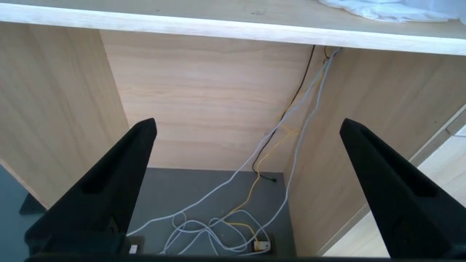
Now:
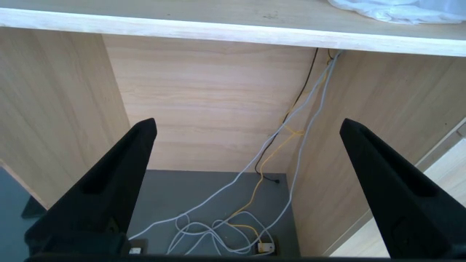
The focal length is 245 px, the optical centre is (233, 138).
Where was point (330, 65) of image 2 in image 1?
[326, 64]
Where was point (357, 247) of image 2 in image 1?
[351, 245]
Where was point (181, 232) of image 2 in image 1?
[178, 230]
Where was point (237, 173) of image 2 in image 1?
[234, 172]
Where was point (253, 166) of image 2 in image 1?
[250, 165]
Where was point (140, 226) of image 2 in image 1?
[137, 223]
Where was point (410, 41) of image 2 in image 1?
[395, 38]
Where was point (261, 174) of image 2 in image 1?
[258, 173]
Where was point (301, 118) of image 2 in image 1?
[297, 117]
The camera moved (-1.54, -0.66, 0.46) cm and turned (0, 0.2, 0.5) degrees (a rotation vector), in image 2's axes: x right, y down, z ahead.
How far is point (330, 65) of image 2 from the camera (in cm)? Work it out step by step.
Same point in image 1: (326, 64)
Lens distortion: small
Without the rotation = (326, 64) rotated by (0, -0.2, -0.5) degrees = (324, 63)
Parallax in x = 324 - 330 = -6 px, too small to triangulate
Estimated depth: about 74.1 cm
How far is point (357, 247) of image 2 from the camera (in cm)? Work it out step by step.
Same point in image 1: (351, 245)
Lens distortion: small
Without the rotation = (351, 245) rotated by (0, -0.2, -0.5) degrees = (351, 244)
Parallax in x = 351 - 357 = -6 px, too small to triangulate
Estimated depth: about 70.1 cm
